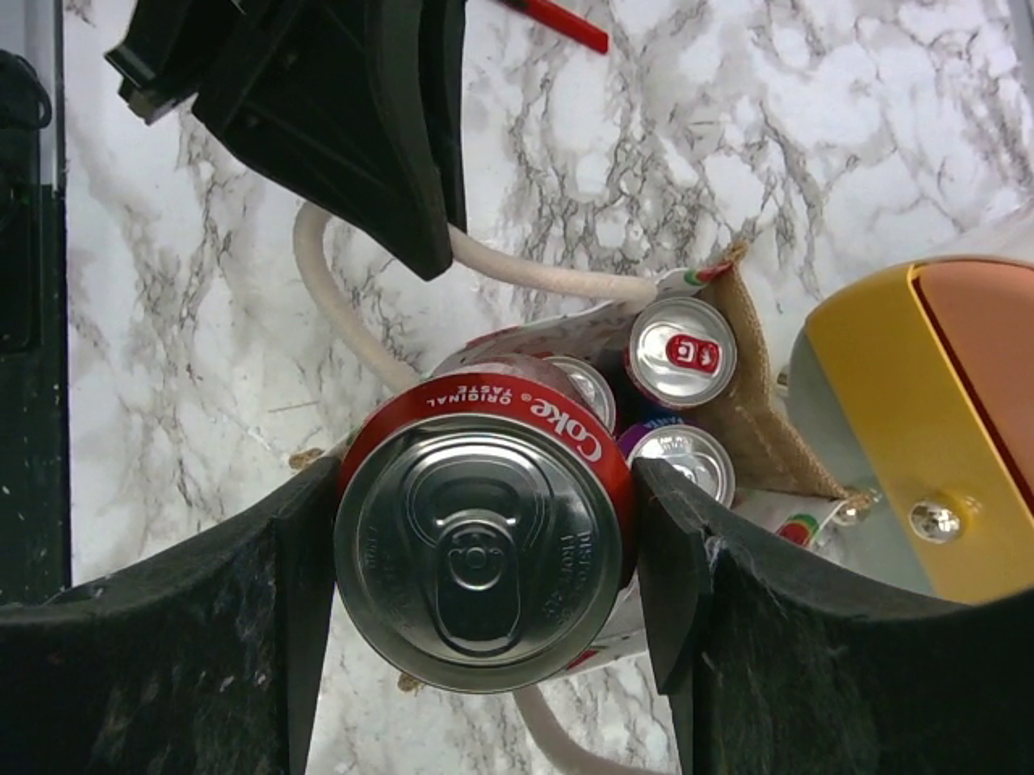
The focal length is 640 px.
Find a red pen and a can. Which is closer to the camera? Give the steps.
Red pen: pixel (587, 33), depth ~ 45.5 cm
Can: pixel (680, 354), depth ~ 29.2 cm
Depths: 29.2 < 45.5
Answer: can
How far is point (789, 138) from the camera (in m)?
0.464
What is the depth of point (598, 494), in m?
0.117
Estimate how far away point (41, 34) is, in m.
0.425
